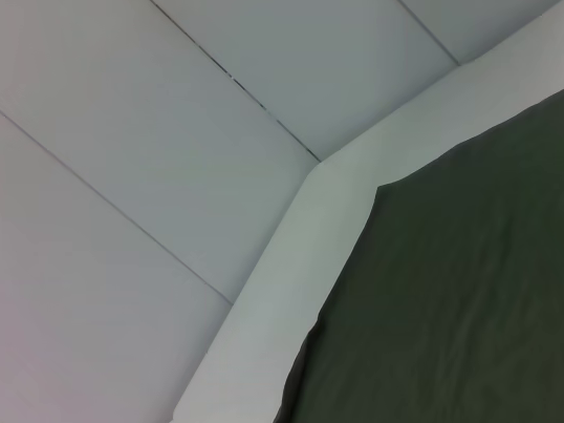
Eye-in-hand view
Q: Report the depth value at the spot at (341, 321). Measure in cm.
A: 71.3 cm
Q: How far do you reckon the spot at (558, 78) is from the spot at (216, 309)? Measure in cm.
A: 65.2 cm
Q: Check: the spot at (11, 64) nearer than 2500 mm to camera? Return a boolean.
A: true
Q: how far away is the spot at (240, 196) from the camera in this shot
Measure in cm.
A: 120.0 cm
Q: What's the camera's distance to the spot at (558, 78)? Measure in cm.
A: 71.1 cm
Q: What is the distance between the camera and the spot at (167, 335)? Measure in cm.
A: 103.0 cm
